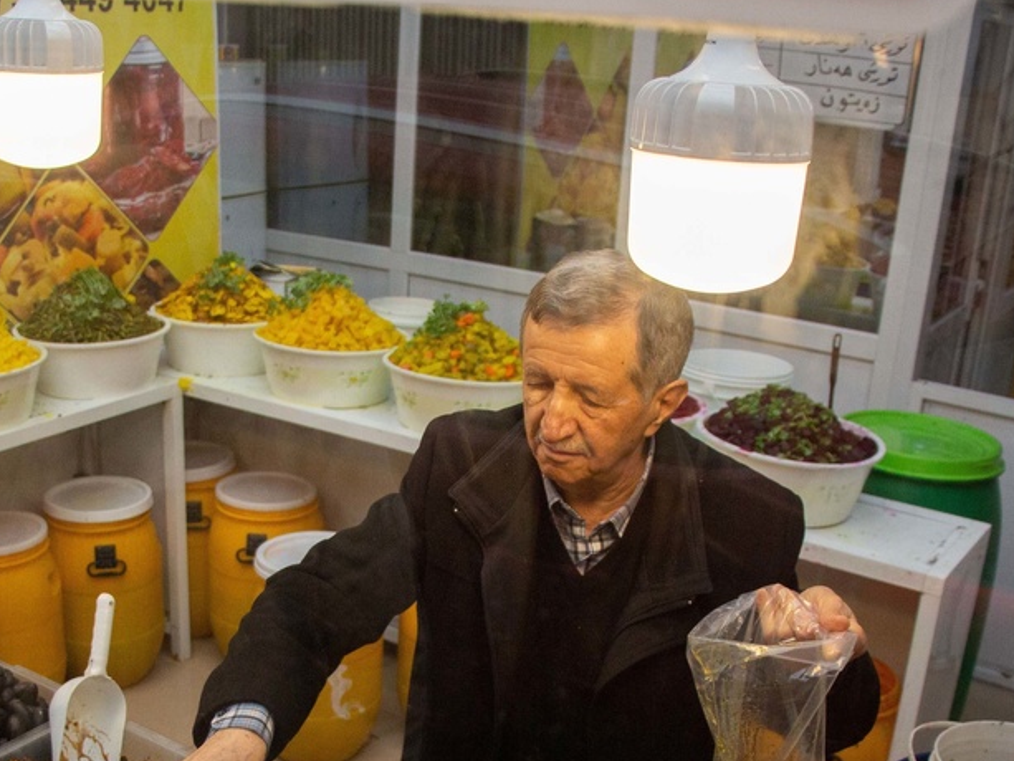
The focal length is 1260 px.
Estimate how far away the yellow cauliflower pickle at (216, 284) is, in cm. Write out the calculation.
Edges: (156, 303), (277, 303)
Physical size ≈ 30.9 cm
Size in the image = 277 − 156 = 121 px
Distance = focal length × physical size / size in the image = 1260 × 30.9 / 121 = 321.8 cm
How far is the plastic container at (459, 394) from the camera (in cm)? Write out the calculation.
Edges: (388, 377), (521, 399)
Physical size ≈ 30.3 cm
Size in the image = √((521 − 388)² + (399 − 377)²) = 135 px
Distance = focal length × physical size / size in the image = 1260 × 30.3 / 135 = 282.8 cm
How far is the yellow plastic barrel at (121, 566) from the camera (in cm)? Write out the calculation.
Edges: (97, 475), (129, 688)
Physical size ≈ 34.0 cm
Size in the image = √((129 − 97)² + (688 − 475)²) = 215 px
Distance = focal length × physical size / size in the image = 1260 × 34.0 / 215 = 199.3 cm
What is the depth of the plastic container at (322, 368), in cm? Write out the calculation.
Edges: (263, 365), (389, 383)
Physical size ≈ 29.2 cm
Size in the image = √((389 − 263)² + (383 − 365)²) = 127 px
Distance = focal length × physical size / size in the image = 1260 × 29.2 / 127 = 289.7 cm
